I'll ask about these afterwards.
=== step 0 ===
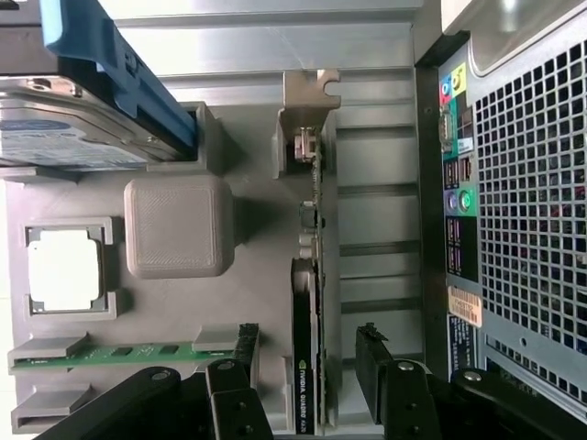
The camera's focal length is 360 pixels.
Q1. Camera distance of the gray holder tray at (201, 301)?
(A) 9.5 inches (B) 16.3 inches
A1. A

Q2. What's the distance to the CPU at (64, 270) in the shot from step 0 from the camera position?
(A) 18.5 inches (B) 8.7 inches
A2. B

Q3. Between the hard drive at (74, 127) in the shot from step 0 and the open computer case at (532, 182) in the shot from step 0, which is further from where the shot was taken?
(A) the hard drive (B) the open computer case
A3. B

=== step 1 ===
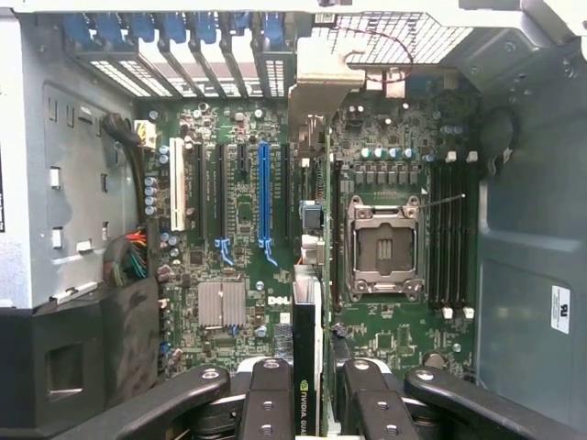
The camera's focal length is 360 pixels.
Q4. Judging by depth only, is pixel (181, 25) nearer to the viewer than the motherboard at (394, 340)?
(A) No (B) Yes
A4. B

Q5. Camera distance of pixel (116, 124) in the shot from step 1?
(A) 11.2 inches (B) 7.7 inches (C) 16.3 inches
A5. A

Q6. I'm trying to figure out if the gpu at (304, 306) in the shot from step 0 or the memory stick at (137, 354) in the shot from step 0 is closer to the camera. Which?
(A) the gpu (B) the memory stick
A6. A

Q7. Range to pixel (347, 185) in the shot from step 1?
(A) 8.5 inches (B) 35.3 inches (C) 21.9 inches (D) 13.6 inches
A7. D

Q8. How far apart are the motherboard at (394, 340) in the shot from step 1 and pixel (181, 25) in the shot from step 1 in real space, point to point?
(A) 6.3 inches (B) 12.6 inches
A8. B

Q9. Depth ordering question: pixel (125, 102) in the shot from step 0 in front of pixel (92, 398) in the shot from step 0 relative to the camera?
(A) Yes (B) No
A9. A

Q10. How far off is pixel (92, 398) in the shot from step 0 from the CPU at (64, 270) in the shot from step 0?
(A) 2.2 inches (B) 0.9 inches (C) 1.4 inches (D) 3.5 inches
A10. D

